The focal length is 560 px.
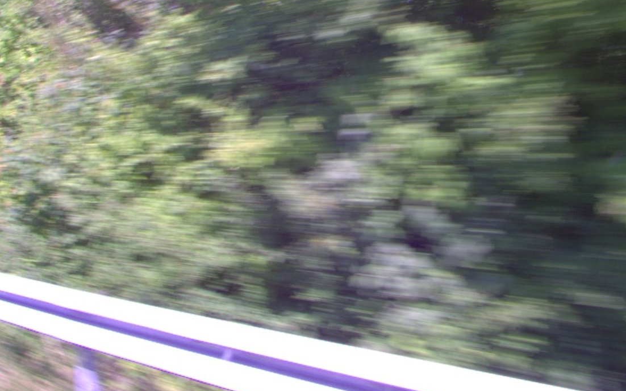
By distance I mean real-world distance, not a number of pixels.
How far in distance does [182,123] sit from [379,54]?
70.0 inches

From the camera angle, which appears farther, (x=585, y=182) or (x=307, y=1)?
(x=585, y=182)

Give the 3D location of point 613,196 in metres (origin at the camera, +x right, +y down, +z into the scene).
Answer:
(1.54, 0.00, 2.89)

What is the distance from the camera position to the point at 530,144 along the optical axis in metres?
2.36

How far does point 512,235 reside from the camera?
3060mm

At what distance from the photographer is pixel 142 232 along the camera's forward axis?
14.6ft

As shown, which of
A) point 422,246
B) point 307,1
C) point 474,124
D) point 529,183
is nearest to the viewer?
point 529,183

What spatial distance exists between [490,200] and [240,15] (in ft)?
9.33

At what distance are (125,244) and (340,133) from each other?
1.81m

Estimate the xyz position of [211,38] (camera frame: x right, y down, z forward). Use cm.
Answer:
(-82, -121, 440)

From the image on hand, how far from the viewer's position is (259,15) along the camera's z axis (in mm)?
4334

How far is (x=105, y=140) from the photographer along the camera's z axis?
4963 millimetres

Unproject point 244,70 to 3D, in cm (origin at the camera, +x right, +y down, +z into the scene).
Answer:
(-49, -87, 395)

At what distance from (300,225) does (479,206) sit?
1081 millimetres

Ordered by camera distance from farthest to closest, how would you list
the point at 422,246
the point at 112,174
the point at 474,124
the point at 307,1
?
1. the point at 422,246
2. the point at 112,174
3. the point at 474,124
4. the point at 307,1

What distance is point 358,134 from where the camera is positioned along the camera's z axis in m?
3.16

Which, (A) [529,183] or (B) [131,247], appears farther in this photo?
(B) [131,247]

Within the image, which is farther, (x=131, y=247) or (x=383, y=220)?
(x=131, y=247)

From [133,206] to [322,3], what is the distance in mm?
2262

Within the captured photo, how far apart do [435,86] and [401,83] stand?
27 cm

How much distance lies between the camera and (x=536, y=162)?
2503mm

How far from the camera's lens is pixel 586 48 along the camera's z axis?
2886 millimetres

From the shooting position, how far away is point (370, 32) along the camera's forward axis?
3.00 meters
